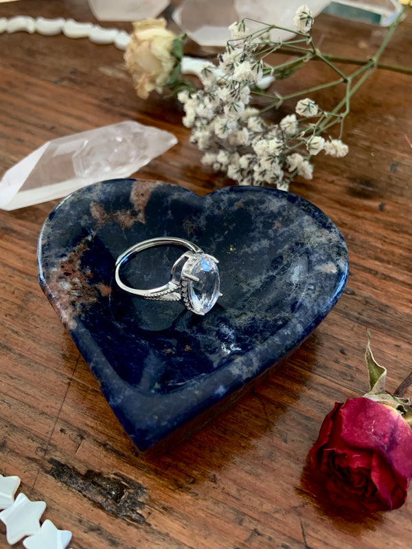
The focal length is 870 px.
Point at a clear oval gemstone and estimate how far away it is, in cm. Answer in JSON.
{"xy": [204, 283], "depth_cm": 20.8}
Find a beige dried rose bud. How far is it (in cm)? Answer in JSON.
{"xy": [150, 55], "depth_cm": 27.7}
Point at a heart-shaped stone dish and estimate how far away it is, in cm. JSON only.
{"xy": [167, 335], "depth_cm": 20.5}
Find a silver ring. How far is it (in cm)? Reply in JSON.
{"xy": [182, 275], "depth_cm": 20.6}
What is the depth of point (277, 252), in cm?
21.7
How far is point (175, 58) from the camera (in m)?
0.282
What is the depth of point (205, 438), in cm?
19.7
